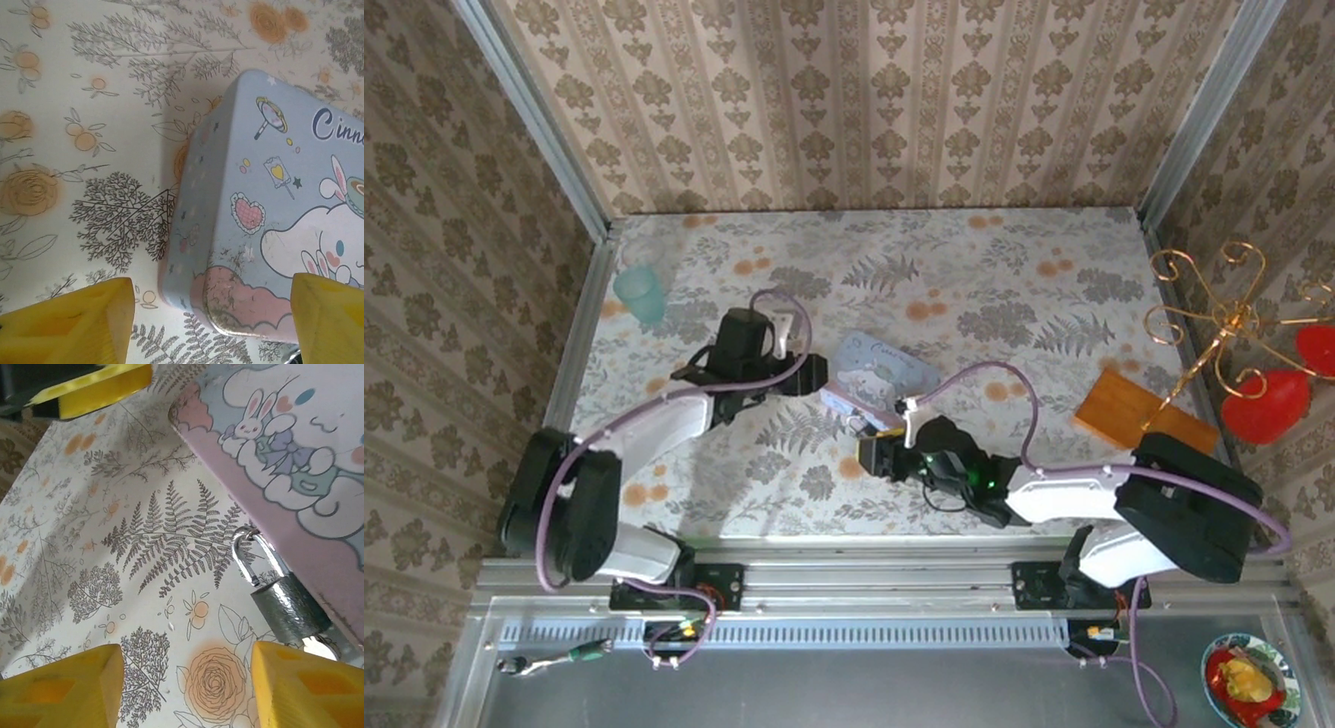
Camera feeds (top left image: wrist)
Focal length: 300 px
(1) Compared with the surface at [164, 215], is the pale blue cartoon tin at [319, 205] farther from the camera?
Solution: Nope
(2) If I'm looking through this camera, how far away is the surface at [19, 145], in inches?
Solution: Roughly 6.9 in
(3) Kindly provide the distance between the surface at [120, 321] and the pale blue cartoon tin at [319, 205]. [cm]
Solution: Roughly 11.0 cm
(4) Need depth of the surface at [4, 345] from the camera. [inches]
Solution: Roughly 2.4 in
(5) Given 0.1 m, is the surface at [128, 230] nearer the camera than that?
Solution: Nope
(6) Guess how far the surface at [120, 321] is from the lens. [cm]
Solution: Roughly 8.4 cm
